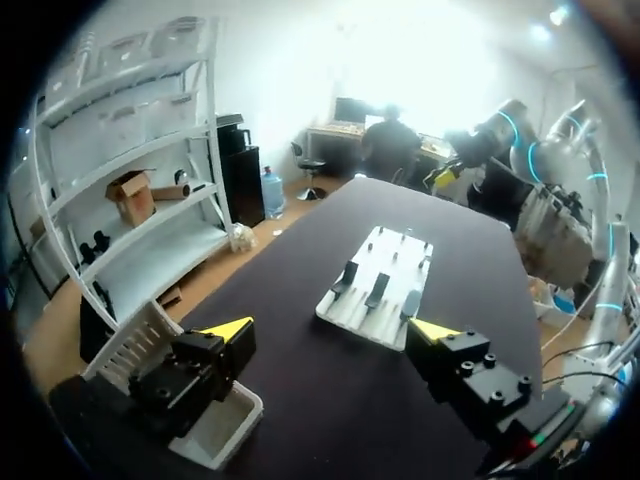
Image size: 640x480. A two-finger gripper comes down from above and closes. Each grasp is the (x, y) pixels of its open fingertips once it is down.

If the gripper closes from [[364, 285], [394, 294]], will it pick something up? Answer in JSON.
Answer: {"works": true}

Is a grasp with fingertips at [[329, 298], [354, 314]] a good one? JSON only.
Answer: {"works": false, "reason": "misses"}

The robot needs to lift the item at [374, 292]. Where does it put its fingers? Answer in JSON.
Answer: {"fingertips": [[364, 294], [386, 303]]}

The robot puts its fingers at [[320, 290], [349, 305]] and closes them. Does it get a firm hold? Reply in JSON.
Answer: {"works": true}

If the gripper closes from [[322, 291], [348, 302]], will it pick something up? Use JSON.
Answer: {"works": true}

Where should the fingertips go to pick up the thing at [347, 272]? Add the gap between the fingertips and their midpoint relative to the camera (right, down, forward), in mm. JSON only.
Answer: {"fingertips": [[334, 302], [358, 272]], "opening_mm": 84, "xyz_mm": [31, 73, 362]}

